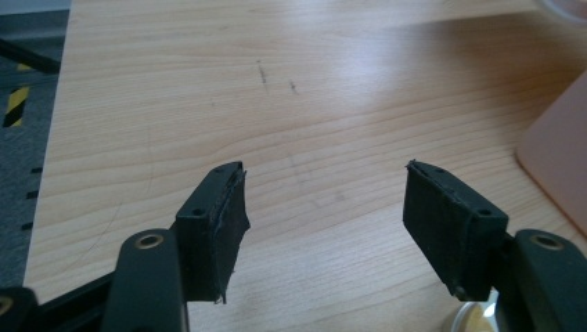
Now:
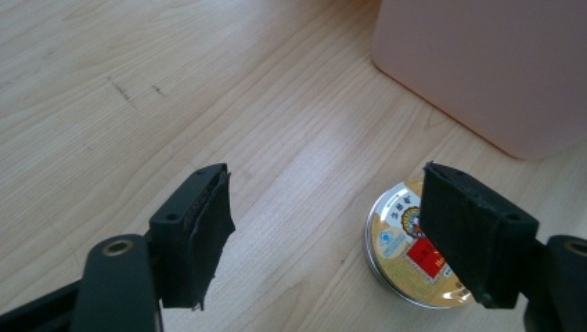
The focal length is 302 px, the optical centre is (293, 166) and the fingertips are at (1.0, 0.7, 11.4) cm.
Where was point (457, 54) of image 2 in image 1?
out of view
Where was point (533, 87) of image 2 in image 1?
out of view
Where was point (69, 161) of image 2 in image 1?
[192, 106]
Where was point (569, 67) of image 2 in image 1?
out of view
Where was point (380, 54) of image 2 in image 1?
[529, 148]
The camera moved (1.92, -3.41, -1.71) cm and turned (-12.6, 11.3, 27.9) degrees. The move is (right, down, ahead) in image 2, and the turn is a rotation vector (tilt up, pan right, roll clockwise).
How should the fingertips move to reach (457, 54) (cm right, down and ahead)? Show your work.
In image 1: out of view, so can't triangulate
Estimated depth ≈ 18.3 cm
Right of the camera = (x - centre x) × depth / focal length = (457 - 293) × 18.3 / 302 = 9.9 cm
Down from the camera = (y - centre y) × depth / focal length = (54 - 166) × 18.3 / 302 = -6.8 cm
From the fingertips = (right, down, depth) - fingertips = (9.9, -6.8, 18.3) - (1.0, 0.7, 11.4) = (8.9, -7.5, 6.9) cm
Between the fingers? no
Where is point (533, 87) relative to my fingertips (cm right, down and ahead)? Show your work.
In image 1: out of view, so can't triangulate
Estimated depth ≈ 16.5 cm
Right of the camera ≈ 13.3 cm
Down from the camera ≈ -4.4 cm
From the fingertips = (right, down, depth) - fingertips = (13.3, -4.4, 16.5) - (1.0, 0.7, 11.4) = (12.3, -5.1, 5.1) cm
Between the fingers? no
